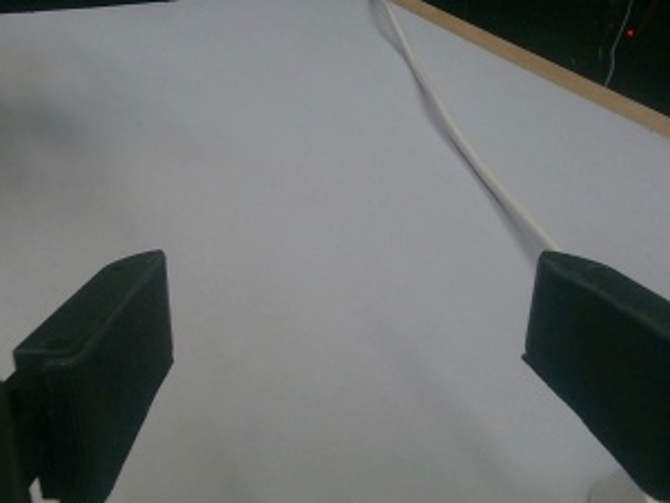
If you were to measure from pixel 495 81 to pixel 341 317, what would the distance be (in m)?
0.320

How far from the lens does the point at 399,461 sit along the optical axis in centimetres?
17.9

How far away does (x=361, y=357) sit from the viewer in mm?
209

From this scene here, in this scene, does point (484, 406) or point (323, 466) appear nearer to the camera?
point (323, 466)

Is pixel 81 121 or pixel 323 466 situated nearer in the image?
pixel 323 466

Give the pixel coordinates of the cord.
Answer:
(459, 136)

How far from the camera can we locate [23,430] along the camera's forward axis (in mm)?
58

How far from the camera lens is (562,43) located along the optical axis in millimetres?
1693

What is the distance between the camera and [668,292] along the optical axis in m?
0.270

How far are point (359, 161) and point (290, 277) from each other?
0.380 ft

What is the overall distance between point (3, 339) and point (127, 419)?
0.151 m

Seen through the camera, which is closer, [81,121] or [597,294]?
[597,294]

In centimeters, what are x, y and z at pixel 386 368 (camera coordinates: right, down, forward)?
(2.1, 4.9, 20.7)

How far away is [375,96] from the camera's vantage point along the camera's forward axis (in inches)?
15.35

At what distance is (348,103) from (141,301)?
0.325m

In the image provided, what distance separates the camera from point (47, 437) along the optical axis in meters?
0.060

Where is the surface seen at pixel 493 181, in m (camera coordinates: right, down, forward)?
(0.099, -0.044, 0.313)

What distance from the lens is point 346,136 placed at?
338 millimetres
